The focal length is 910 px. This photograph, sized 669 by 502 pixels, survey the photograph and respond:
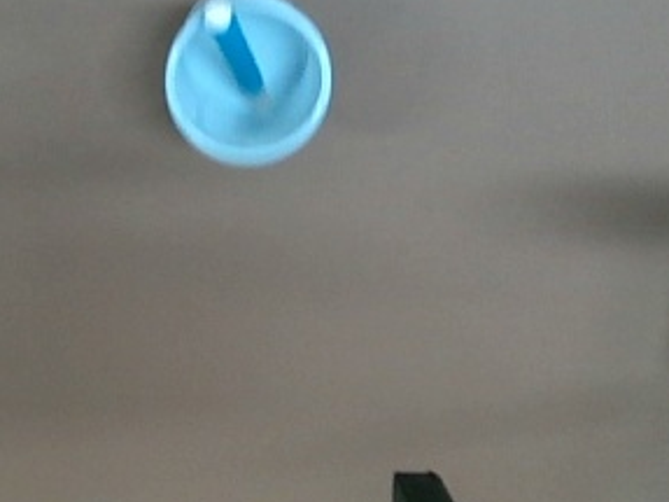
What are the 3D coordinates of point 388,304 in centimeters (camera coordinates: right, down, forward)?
(3.5, 3.6, 64.8)

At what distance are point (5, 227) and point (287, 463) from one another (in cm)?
27.1

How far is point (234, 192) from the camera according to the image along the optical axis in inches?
23.97

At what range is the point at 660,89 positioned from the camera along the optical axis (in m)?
0.606

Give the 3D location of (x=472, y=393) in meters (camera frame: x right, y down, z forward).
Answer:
(0.095, 0.100, 0.679)

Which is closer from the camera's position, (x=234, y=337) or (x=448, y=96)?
(x=448, y=96)

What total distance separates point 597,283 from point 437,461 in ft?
0.569

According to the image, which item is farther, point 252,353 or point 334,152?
point 252,353

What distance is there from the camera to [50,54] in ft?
1.847

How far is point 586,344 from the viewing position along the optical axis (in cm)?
67.0

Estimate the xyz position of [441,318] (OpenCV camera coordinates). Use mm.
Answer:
(72, 46, 655)

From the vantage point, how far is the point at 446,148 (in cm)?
60.9

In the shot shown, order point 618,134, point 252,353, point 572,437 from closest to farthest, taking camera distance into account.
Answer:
point 618,134 < point 252,353 < point 572,437

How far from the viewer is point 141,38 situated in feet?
1.851

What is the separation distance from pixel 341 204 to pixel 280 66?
106mm

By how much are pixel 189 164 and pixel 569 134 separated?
24.9 centimetres

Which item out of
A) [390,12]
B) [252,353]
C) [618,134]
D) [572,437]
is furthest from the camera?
[572,437]

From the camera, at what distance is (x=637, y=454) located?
27.82 inches

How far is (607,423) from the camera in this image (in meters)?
0.696

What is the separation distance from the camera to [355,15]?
57.1 cm

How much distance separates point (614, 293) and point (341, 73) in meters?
0.243

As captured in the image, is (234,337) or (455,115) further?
(234,337)

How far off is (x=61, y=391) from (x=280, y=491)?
18.1cm
